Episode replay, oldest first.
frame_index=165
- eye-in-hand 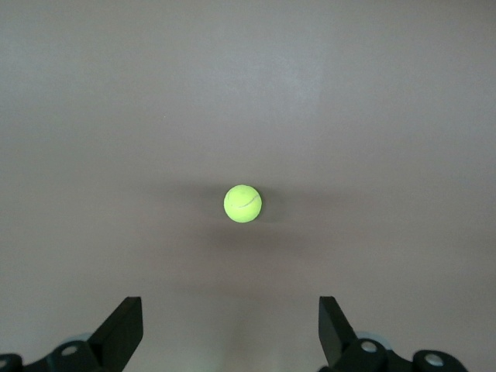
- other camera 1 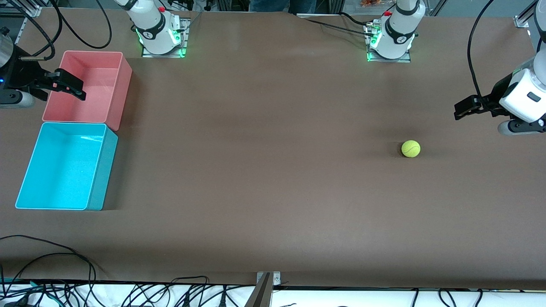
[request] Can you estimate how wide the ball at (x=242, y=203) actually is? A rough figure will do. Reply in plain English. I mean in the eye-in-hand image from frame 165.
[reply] The real width of the ball at (x=242, y=203) is roughly 7 centimeters.
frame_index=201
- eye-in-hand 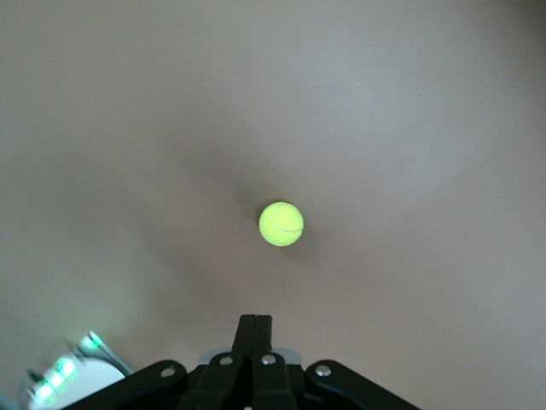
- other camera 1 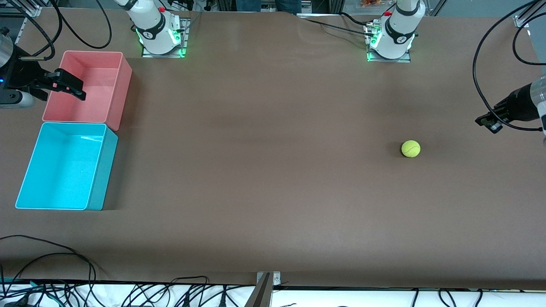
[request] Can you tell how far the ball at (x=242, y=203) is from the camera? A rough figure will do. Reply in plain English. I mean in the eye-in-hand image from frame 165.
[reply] The depth of the ball at (x=242, y=203) is 50 centimeters.
